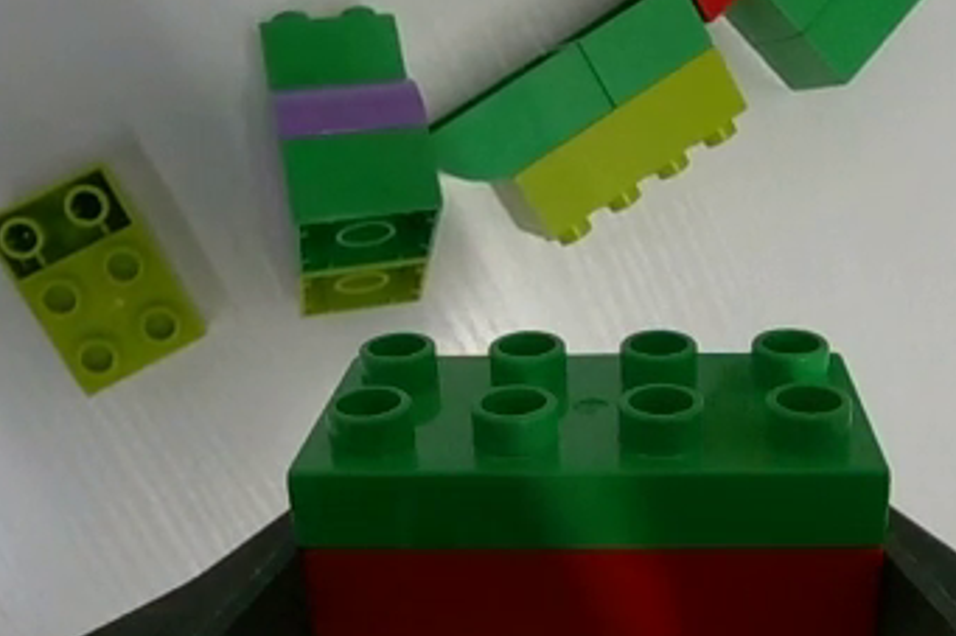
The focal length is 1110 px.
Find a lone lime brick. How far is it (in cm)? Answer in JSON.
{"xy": [96, 273], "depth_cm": 25.9}
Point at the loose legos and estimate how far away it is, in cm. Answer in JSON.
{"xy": [677, 91], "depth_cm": 28.3}
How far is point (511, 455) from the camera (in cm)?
11.7
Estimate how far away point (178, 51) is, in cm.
27.3
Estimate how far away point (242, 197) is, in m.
0.283
